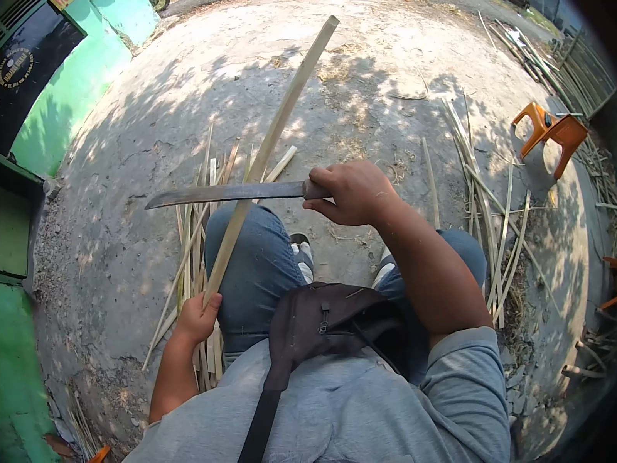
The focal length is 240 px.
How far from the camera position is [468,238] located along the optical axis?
35.2 centimetres

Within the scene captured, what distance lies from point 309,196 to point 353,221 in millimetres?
74

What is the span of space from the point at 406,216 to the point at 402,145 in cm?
71.0

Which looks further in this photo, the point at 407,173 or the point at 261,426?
the point at 407,173

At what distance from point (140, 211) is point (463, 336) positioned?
113.1cm

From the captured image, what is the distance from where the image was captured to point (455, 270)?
0.915ft

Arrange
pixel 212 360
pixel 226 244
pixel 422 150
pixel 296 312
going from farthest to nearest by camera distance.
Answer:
pixel 422 150
pixel 212 360
pixel 226 244
pixel 296 312

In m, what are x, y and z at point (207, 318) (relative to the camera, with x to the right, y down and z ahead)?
(-0.176, 0.154, 0.371)

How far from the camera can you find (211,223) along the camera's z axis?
415 millimetres

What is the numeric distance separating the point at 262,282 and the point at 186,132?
955 mm

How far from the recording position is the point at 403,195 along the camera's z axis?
32.45 inches

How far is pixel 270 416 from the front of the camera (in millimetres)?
182

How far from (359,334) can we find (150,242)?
2.845 feet

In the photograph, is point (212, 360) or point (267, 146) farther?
point (212, 360)

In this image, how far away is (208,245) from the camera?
0.410 m

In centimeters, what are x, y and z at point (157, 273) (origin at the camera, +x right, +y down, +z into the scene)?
(-57.8, 16.1, 77.1)

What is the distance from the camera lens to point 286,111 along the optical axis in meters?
0.360

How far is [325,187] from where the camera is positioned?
34.2 centimetres

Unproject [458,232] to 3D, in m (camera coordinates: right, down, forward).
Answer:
(0.269, 0.001, 0.362)

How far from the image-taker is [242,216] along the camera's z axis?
384 mm

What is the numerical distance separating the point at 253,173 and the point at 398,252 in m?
0.252

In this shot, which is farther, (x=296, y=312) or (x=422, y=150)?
(x=422, y=150)

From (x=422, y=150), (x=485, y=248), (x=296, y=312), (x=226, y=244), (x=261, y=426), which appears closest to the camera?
(x=261, y=426)
